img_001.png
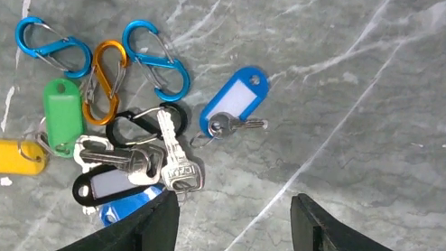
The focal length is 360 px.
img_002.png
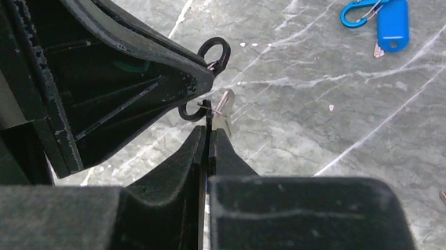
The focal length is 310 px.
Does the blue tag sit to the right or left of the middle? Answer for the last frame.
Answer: right
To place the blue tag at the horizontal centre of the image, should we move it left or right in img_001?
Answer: right
